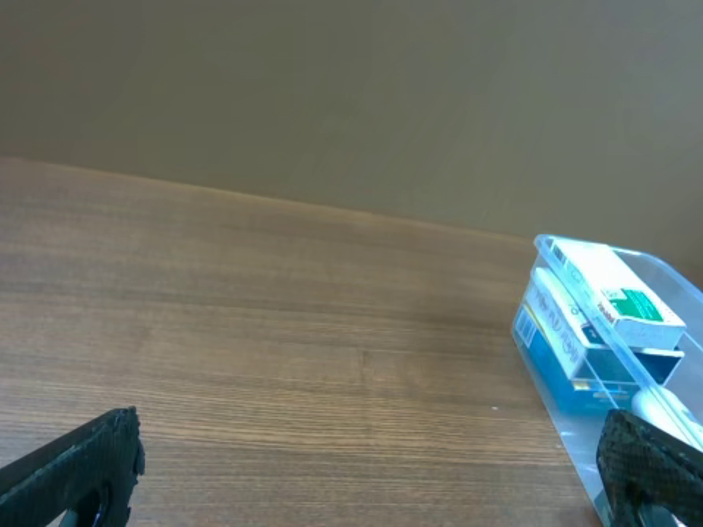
Find the depth of the point at (261, 234).
522 mm.
How far back from the lens is the point at (306, 107)?
557 mm.
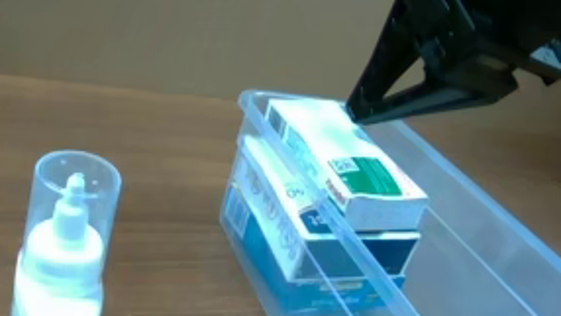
Find the depth of the point at (465, 283).
420 mm.
How far back from the lens is the point at (267, 77)?
694 mm.
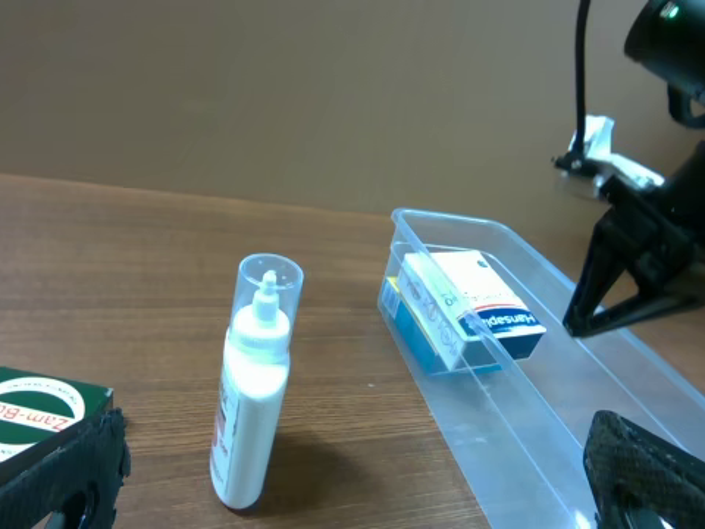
Find the depth of the point at (677, 465).
69 mm.
How far back from the lens is the point at (592, 75)?
655 mm.
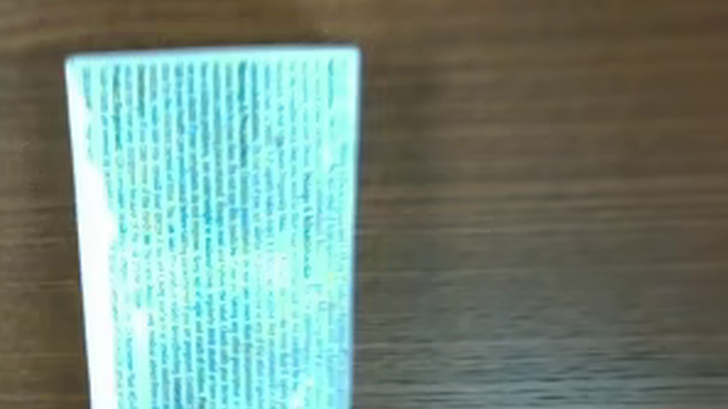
Find the depth of the point at (523, 219).
179 mm.
How far back from the lens is the point at (118, 241)?
136 mm.
